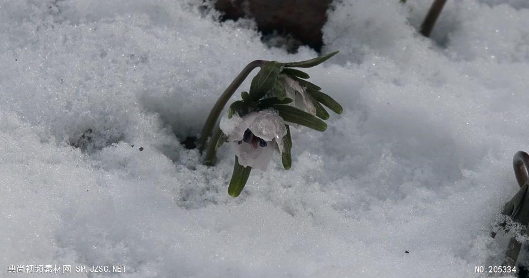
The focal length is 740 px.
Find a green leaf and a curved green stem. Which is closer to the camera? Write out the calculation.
Green leaf: pixel (309, 61), depth: about 19.9 cm
Curved green stem: pixel (223, 103), depth: about 22.2 cm
Compare the depths: 19.9 < 22.2
Closer: green leaf
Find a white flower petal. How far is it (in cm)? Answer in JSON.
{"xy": [254, 155], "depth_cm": 20.2}
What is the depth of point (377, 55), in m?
0.268
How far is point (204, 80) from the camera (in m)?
0.246
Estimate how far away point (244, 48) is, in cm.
26.1
